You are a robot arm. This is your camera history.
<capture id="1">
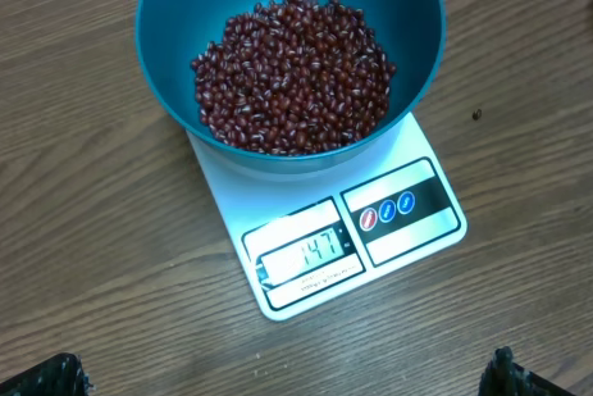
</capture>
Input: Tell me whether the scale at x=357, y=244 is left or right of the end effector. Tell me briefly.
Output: Right, I think.
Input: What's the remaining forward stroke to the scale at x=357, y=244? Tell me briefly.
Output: Approx. 0.178 m.
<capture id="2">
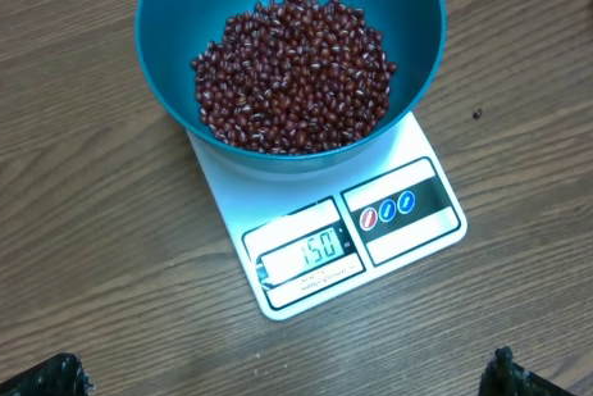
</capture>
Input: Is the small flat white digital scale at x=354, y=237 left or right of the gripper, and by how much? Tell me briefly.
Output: Looks like 0.044 m right.
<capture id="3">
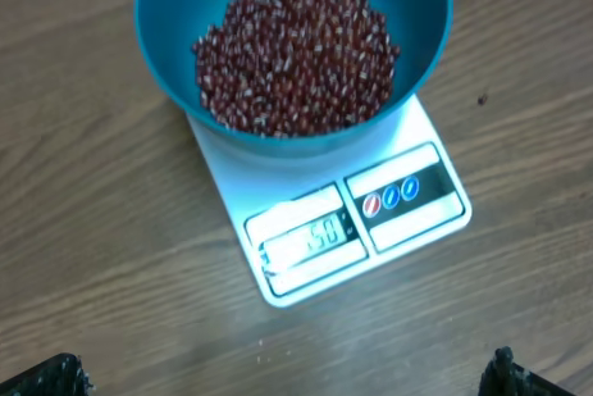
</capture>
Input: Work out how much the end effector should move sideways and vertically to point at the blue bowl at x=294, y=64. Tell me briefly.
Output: Translate 0.003 m right and 0.052 m up.
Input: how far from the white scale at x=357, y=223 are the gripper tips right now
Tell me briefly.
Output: About 0.192 m.
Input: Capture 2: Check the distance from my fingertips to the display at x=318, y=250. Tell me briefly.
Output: The gap is 0.186 m.
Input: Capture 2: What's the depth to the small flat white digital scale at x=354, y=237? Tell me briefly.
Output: About 0.280 m.
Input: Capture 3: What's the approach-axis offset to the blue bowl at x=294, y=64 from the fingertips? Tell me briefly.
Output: About 0.210 m.
